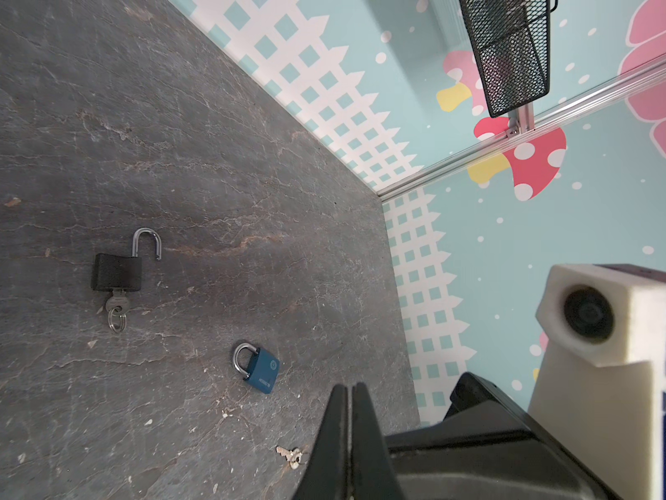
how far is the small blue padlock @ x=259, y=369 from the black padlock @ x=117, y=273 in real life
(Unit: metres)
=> About 0.169 m apart.
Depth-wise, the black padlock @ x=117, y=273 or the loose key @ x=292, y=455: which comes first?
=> The black padlock, it seems.
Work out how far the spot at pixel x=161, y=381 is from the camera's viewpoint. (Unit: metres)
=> Approximately 0.260 m.
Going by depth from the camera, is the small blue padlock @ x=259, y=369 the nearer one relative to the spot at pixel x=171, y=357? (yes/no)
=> no
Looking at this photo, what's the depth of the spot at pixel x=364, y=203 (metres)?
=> That's 0.769 m.
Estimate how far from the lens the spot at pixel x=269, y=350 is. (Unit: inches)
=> It's about 14.4 in away.
